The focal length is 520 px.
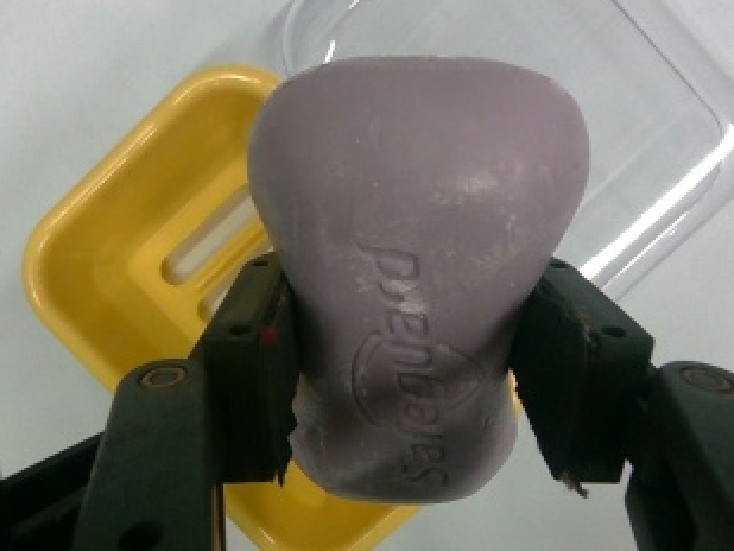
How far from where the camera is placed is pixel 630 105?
0.167 meters

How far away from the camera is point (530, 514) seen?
0.182 metres

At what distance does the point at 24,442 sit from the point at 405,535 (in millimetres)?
139

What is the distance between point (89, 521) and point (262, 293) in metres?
0.041

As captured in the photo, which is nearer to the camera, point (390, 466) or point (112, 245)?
point (390, 466)

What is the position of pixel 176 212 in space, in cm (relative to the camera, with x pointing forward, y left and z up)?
(16.0, 6.0, 2.0)

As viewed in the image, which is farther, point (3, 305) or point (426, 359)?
point (3, 305)

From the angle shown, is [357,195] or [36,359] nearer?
[357,195]

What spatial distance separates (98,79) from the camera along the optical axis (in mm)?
167

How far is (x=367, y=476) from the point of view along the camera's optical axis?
0.088 metres

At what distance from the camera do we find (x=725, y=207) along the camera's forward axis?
17.1 centimetres

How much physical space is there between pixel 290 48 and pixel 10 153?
0.329 ft

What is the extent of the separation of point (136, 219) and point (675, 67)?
177mm

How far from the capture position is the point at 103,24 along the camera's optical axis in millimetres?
165

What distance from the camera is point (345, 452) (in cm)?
8.8

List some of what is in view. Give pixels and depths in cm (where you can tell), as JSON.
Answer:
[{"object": "yellow soap dish", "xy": [108, 245], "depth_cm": 15.5}, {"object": "purple soap bar", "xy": [419, 276]}, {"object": "clear plastic lid", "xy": [659, 103]}]

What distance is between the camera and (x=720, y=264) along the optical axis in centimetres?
17.3

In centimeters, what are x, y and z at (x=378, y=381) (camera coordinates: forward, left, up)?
(7.8, -0.2, -1.6)
